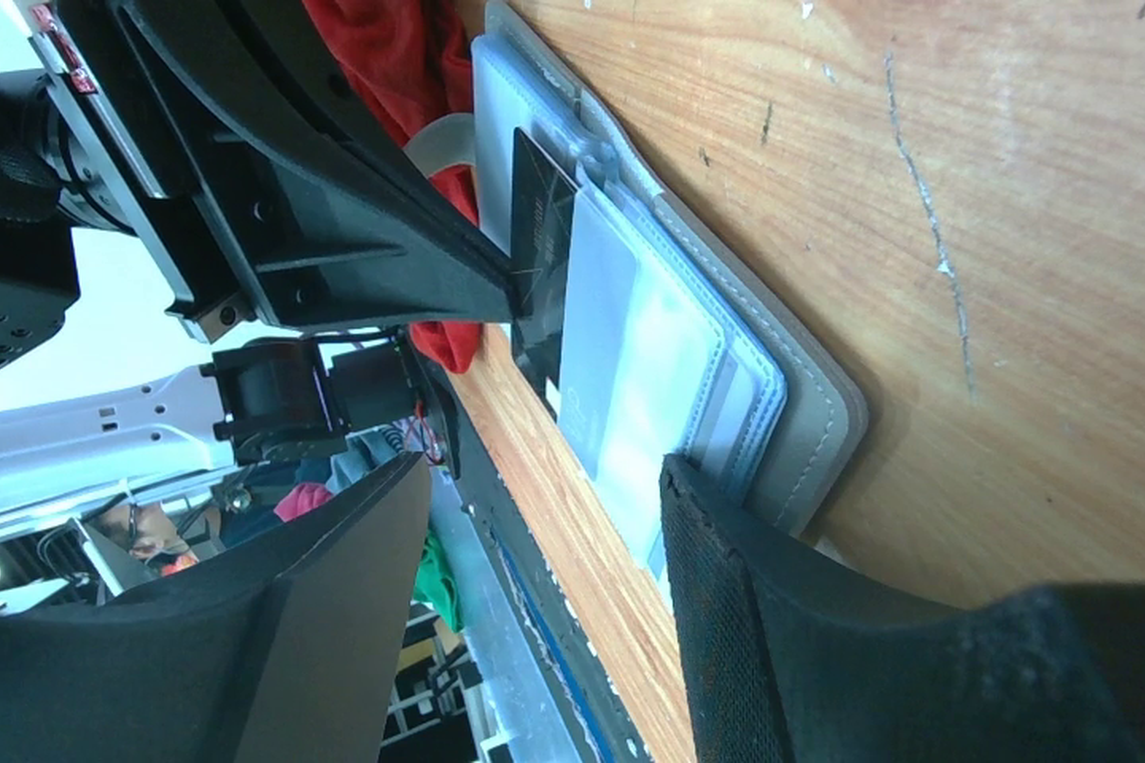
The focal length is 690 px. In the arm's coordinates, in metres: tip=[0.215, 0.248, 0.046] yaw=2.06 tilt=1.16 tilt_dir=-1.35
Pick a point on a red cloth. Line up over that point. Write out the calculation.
Red cloth: pixel (396, 38)
Going straight down, the gripper lands at: (641, 436)
Error right in the image ≈ -0.150 m
Error up in the image ≈ 0.063 m
Image right, in the arm's axes = (cos(yaw), sin(yaw)) = (cos(2.06), sin(2.06)) = (-0.470, 0.883)
Image up, in the arm's axes = (-sin(yaw), cos(yaw)) = (-0.883, -0.470)
Move = error right × image right + error up × image up = -0.150 × (-0.470, 0.883) + 0.063 × (-0.883, -0.470) = (0.015, -0.162) m
New position = tip + move = (0.215, 0.248) + (0.015, -0.162) = (0.230, 0.086) m
Distance to move = √(0.015² + (-0.162)²) = 0.163 m
Lined up before the move (within 0.02 m)? 0.163 ≥ 0.02, so no
